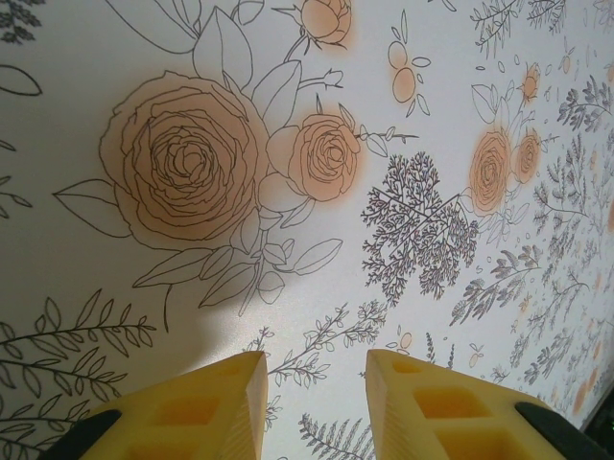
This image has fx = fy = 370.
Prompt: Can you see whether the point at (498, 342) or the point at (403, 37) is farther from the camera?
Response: the point at (498, 342)

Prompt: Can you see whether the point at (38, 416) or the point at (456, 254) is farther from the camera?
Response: the point at (456, 254)

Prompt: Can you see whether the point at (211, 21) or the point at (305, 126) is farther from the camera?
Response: the point at (305, 126)

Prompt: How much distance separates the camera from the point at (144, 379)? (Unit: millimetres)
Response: 89 mm

